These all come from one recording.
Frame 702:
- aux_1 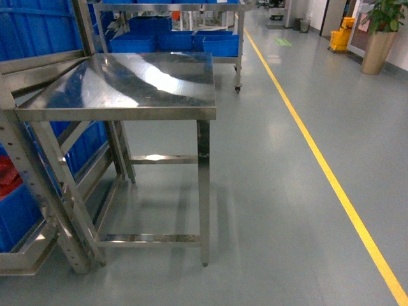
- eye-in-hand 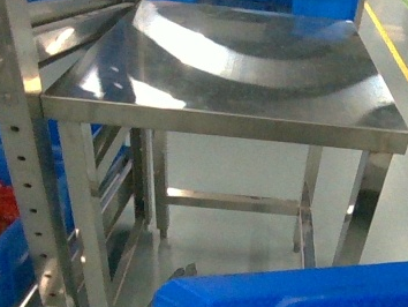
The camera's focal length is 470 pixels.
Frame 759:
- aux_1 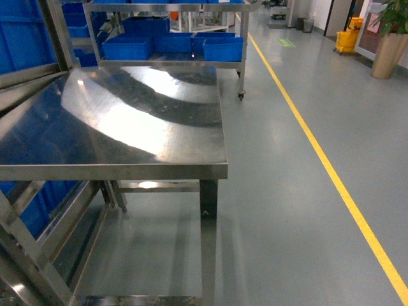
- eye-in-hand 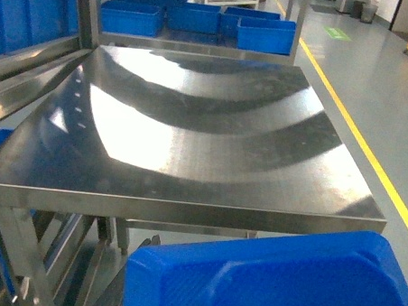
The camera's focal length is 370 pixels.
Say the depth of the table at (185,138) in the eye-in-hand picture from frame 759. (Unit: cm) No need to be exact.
61 centimeters
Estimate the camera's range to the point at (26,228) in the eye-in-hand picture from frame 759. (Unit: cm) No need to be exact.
52 centimeters
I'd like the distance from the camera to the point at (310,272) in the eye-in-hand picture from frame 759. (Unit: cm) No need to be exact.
6 centimeters
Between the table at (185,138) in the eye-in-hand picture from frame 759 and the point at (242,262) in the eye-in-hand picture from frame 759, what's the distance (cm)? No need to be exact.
55 centimeters
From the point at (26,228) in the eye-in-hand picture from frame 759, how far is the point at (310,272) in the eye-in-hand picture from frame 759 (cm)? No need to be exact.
54 centimeters
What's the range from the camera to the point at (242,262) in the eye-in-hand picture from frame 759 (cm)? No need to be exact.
6 centimeters
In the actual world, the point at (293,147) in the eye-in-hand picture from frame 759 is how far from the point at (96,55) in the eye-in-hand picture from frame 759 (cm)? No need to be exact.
57 centimeters
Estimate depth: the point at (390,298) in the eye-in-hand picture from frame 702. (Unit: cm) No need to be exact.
6 centimeters
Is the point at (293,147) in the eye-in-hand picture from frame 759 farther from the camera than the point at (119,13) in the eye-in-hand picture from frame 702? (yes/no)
no
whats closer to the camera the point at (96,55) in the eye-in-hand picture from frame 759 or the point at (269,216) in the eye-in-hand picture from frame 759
the point at (269,216) in the eye-in-hand picture from frame 759
